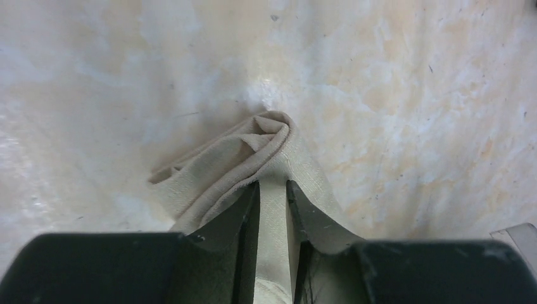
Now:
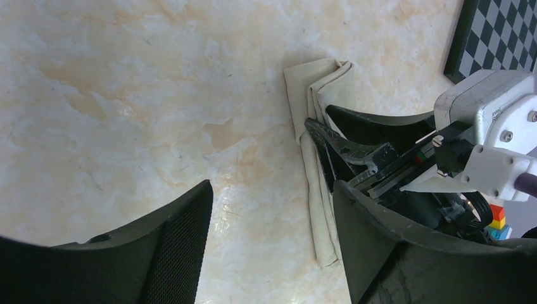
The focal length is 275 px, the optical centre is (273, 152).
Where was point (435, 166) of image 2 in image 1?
out of view
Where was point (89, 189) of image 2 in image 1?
out of view
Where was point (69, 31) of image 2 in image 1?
out of view
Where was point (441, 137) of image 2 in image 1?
moved
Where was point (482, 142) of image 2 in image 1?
out of view
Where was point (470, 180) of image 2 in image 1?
out of view
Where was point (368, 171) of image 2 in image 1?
moved
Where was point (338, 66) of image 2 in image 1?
[270, 138]
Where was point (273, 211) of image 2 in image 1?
out of view
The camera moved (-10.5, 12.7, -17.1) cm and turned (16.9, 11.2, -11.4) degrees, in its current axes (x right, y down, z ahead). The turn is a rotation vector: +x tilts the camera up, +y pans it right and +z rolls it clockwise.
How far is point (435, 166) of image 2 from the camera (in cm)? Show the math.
Match in image 1: out of view, so can't triangulate
Depth ≈ 17.1 cm
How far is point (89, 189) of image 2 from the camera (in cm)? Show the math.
Match in image 1: out of view, so can't triangulate
Depth ≈ 21.4 cm
